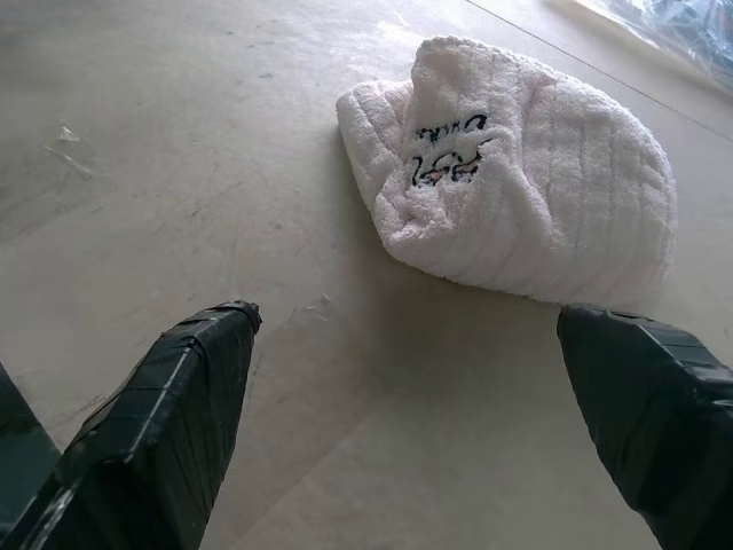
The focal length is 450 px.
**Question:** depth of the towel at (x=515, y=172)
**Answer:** About 16.3 cm from the camera.

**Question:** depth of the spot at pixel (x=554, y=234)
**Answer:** About 15.7 cm from the camera.

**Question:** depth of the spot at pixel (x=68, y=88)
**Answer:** About 23.3 cm from the camera.

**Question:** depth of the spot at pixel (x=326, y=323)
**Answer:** About 17.7 cm from the camera.

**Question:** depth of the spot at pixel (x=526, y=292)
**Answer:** About 17.5 cm from the camera.

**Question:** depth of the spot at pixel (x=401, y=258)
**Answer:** About 17.0 cm from the camera.

